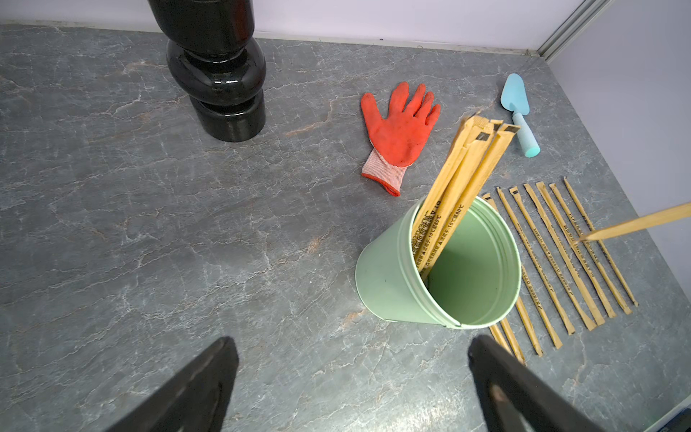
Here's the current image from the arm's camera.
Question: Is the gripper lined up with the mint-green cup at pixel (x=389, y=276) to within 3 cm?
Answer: No.

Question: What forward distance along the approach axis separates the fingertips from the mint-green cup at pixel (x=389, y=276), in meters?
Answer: ~0.108 m.

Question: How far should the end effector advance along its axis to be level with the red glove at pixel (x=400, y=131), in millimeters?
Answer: ~366 mm.

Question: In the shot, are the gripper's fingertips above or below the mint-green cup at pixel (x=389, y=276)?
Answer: Below.

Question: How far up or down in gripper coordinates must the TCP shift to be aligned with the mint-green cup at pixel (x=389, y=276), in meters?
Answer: Down by 0.057 m.

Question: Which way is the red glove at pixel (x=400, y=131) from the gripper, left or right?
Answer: Right.

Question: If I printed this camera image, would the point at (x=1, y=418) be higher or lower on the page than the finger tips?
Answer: Lower.

